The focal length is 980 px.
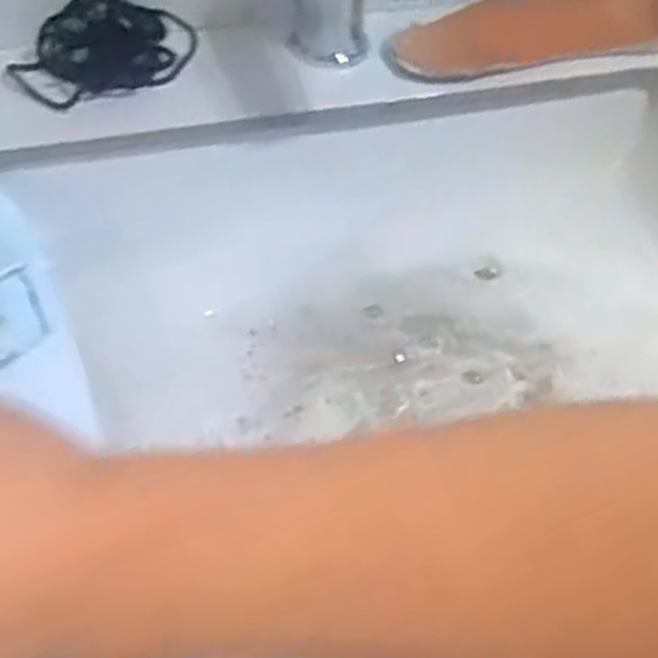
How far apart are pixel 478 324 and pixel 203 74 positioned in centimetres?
21.9

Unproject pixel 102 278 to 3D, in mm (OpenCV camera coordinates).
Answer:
(-121, -27, 541)

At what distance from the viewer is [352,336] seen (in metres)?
0.57

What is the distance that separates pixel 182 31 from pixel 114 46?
0.04m

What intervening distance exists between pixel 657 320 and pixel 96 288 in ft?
1.09

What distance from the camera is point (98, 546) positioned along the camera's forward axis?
0.832 feet

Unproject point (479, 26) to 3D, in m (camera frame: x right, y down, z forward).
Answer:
(0.096, -0.192, 0.619)

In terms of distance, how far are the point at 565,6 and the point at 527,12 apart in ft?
0.09

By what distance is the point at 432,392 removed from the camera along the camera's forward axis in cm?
55.3

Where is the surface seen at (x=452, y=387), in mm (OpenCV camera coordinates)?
(71, 33, 554)

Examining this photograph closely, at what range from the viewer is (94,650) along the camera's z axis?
24.9 cm

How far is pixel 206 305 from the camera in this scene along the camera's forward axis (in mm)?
556

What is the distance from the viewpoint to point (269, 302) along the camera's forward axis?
1.855 feet

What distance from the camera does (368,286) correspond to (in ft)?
1.91

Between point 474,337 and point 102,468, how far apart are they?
35.8cm

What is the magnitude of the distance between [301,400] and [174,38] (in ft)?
0.75

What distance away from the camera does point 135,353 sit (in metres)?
0.54

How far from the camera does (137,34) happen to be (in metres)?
0.58
